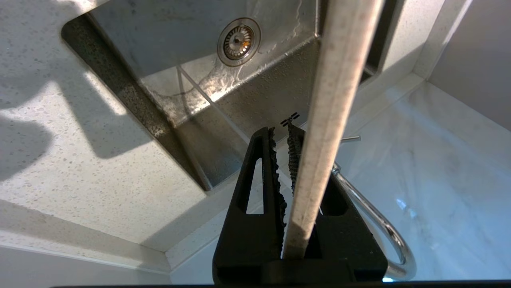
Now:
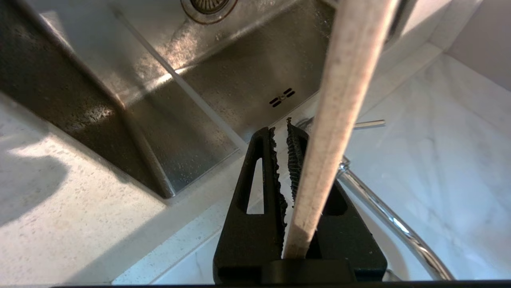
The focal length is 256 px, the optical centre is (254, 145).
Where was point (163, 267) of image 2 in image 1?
[201, 243]
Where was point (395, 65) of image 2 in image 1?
[385, 91]
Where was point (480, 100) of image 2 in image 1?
[454, 120]
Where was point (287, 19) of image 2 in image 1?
[295, 58]
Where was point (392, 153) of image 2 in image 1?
[378, 162]
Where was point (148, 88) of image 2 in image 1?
[193, 112]
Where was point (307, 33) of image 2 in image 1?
[310, 70]
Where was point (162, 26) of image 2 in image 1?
[204, 70]
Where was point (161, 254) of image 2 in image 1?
[200, 234]
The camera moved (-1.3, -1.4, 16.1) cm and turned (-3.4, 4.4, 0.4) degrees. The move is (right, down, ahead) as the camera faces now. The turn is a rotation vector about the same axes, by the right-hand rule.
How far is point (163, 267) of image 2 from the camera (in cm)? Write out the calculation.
Same point in image 1: (201, 243)
Lens distortion: small
With the camera's turn undone = (201, 243) rotated by (3.4, -4.4, -0.4) degrees = (182, 228)
Disparity in y = 228 − 267 = -39 px
Pixels from centre = 228 − 145 = 83 px
Depth = (focal length × move down − pixels from centre × move ahead) ÷ disparity = (256 × (-1.4) − 83 × 16.1) ÷ (-39) = (-358.4 − 1336.3) ÷ (-39) = -1694.7 ÷ (-39) = 43.5 cm
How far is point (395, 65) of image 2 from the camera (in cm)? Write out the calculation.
Same point in image 1: (385, 91)
Lens distortion: small
With the camera's turn undone = (385, 91) rotated by (3.4, -4.4, -0.4) degrees = (362, 76)
Disparity in x = 362 − 395 = -33 px
Pixels from centre = 362 − 254 = 108 px
Depth = (focal length × move right − pixels from centre × move ahead) ÷ disparity = (256 × (-1.3) − 108 × 16.1) ÷ (-33) = (-332.8 − 1738.8) ÷ (-33) = -2071.6 ÷ (-33) = 62.8 cm
